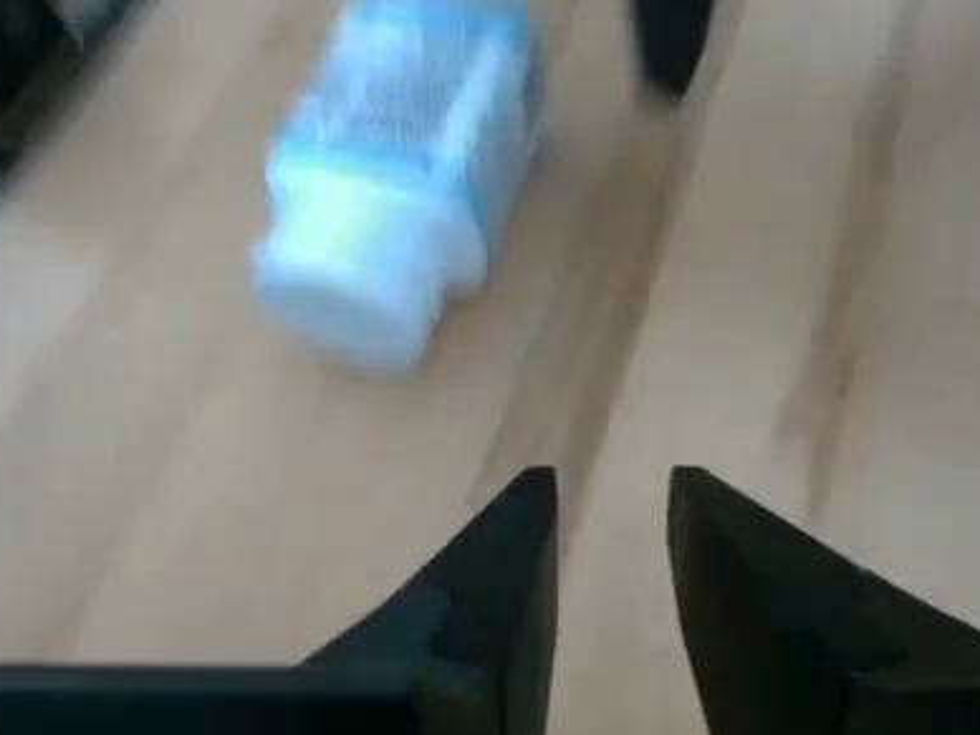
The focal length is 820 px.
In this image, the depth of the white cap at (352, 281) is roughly 6 inches.
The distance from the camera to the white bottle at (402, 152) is 7 inches.
